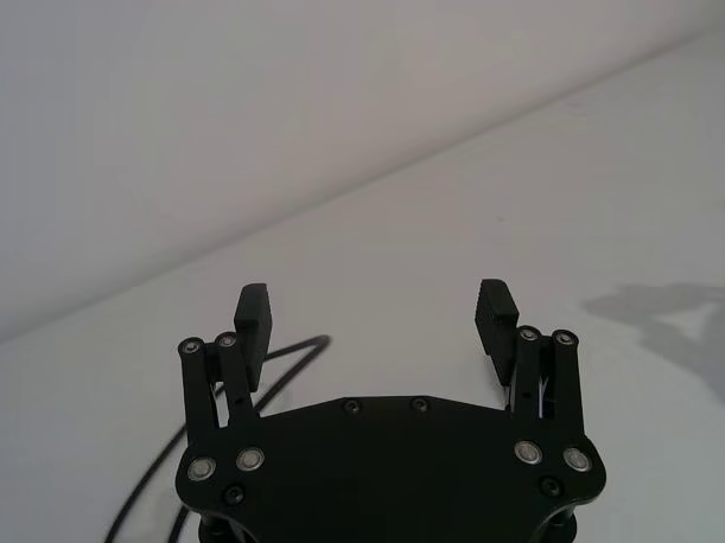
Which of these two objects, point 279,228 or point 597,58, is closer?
point 279,228

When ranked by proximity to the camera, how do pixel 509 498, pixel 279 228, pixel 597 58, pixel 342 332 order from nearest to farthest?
pixel 509 498 → pixel 342 332 → pixel 279 228 → pixel 597 58

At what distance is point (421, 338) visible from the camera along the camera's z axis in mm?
328

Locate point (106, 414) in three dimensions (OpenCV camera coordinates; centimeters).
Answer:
(-18.9, 10.6, 34.2)

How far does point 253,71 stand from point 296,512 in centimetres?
42.0

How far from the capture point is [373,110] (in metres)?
0.507

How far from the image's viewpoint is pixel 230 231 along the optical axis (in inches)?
20.04

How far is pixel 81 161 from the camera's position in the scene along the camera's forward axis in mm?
407

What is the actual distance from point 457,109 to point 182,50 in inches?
12.23

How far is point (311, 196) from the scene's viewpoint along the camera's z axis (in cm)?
52.9

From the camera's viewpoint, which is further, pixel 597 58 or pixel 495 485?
pixel 597 58

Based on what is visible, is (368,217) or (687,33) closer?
(368,217)

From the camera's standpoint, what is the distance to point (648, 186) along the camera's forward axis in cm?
40.7

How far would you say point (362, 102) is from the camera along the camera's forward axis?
0.496 metres

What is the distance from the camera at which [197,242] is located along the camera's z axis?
1.638 feet

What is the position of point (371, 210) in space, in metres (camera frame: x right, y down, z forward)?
(0.010, -0.063, 0.483)

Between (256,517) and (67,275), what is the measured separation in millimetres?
461

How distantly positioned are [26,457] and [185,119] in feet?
0.979

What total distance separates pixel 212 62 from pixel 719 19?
2.324 feet

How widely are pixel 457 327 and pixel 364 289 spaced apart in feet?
0.291

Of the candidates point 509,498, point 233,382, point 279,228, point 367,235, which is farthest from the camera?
point 279,228

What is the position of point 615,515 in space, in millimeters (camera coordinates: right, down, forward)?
(117, 113, 214)

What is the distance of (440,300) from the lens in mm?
355
